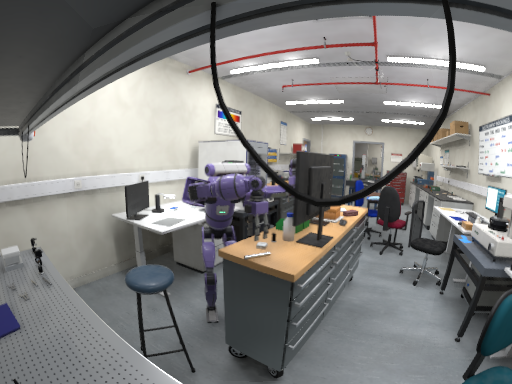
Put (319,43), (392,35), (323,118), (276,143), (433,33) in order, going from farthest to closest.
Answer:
(323,118) → (276,143) → (319,43) → (392,35) → (433,33)

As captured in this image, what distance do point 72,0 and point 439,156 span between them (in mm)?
7706

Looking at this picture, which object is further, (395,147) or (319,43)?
(395,147)

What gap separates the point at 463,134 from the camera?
3.234 metres

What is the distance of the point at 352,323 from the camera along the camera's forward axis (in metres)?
1.769

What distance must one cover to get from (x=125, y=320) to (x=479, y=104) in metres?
5.705

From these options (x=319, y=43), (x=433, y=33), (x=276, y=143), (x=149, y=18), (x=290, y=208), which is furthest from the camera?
(x=276, y=143)

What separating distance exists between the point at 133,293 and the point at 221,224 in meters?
1.291

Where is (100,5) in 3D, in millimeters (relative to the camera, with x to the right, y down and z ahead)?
(-232, -278, 229)

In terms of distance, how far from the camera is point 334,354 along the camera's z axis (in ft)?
4.662

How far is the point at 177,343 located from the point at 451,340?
223.9 centimetres

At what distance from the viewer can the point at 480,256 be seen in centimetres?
132.5

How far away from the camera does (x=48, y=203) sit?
1707 mm

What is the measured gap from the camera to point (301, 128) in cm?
795.4

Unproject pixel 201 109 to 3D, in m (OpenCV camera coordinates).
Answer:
(-0.854, -1.292, 3.567)

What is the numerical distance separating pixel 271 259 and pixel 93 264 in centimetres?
220.0

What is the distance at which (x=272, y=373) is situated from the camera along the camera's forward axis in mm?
1242

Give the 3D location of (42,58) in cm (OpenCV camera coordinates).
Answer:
(-48.0, -30.0, 32.9)

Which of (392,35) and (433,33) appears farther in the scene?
(392,35)

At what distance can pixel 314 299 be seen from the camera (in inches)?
52.11

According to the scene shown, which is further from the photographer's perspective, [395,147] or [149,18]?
[395,147]

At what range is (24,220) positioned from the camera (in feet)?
4.845

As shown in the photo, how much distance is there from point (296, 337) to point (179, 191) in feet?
8.792
